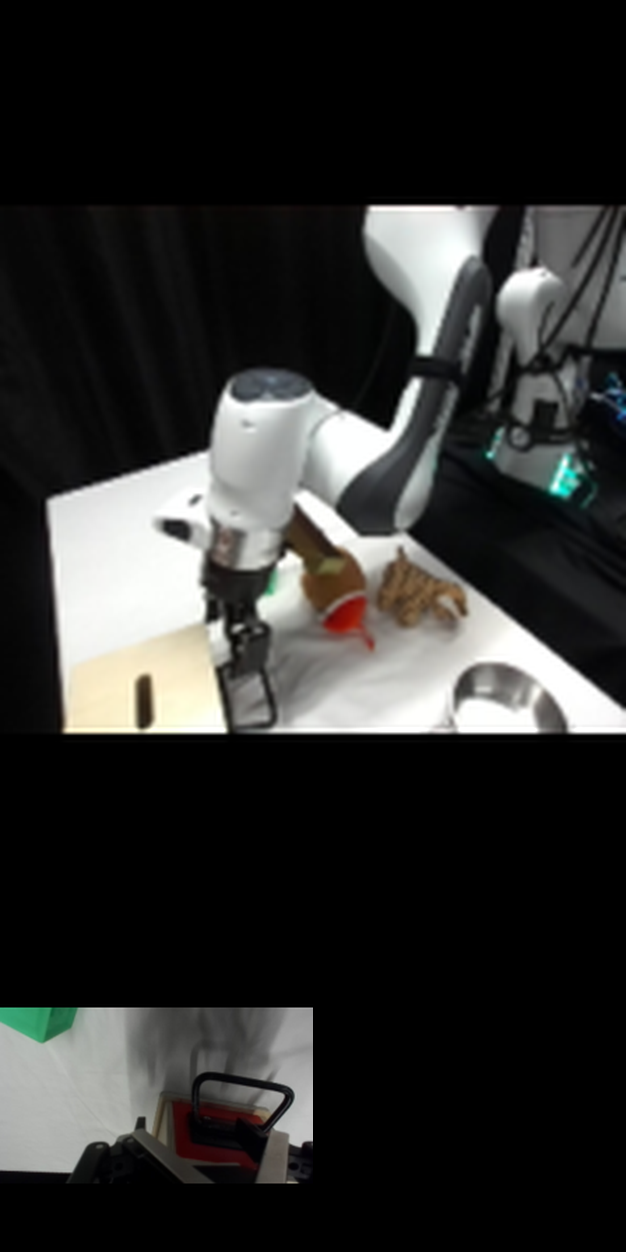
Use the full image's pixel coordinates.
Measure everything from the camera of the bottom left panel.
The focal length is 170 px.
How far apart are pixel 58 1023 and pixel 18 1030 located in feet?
0.098

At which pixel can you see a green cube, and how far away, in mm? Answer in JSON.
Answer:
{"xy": [42, 1023], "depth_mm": 134}

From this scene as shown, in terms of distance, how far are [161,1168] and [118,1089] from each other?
6.09 inches

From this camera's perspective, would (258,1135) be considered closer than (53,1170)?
Yes

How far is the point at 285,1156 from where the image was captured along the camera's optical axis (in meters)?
0.085

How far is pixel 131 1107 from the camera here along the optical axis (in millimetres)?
236

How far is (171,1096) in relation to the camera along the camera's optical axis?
215 mm

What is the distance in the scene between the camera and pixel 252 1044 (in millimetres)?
183

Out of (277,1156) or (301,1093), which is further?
(301,1093)

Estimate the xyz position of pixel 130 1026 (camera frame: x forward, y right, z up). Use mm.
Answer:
(179, -28, 76)

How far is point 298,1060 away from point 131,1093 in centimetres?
19.8

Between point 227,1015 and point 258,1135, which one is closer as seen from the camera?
point 258,1135

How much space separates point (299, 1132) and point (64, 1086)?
335 millimetres

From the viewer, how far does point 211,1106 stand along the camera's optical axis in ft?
0.719

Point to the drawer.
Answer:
(162, 1122)

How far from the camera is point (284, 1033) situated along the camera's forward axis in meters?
0.175

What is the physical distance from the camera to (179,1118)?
18.9 centimetres

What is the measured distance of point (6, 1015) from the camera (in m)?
0.132

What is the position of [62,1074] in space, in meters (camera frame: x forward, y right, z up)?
(0.213, -0.120, 0.030)
